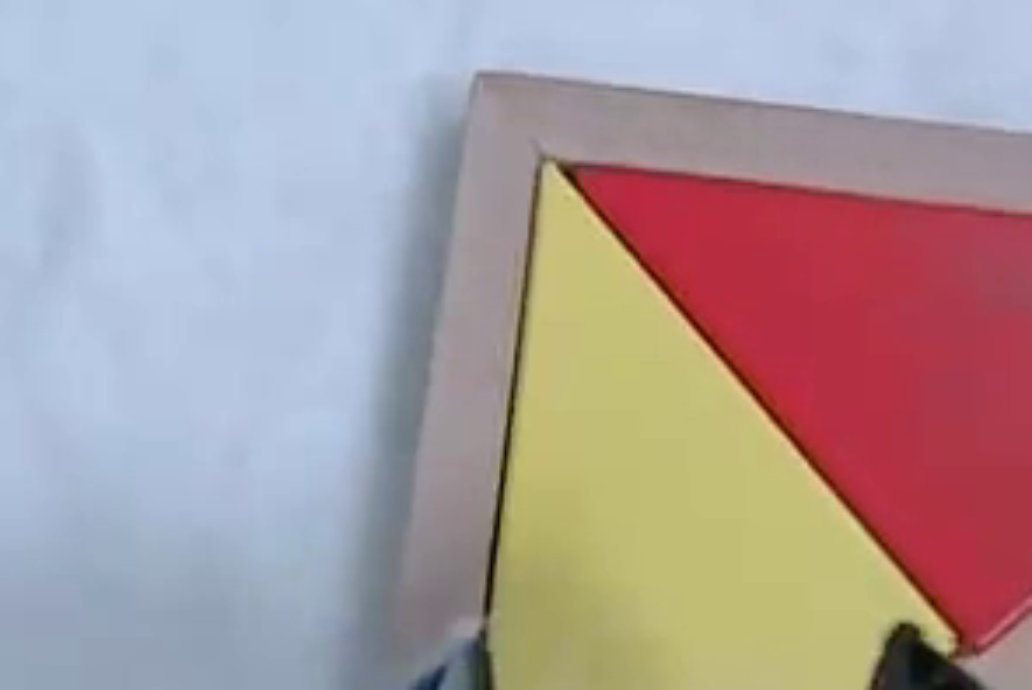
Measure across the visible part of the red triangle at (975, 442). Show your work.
Physical size ~ 4.7 cm
Opposite edges: (955, 623), (1001, 213)
Size in pixels = sqrt((1001 - 955)**2 + (623 - 213)**2) = 413 px
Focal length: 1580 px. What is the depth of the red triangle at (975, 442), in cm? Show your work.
Depth = focal length * physical size / size in pixels = 1580 * 4.7 / 413 = 18.0 cm
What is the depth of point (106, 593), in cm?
17.4
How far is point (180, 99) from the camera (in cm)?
18.7
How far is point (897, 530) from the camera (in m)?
0.170
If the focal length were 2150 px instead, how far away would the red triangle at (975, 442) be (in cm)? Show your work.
Depth = focal length * physical size / size in pixels = 2150 * 4.7 / 413 = 24.5 cm
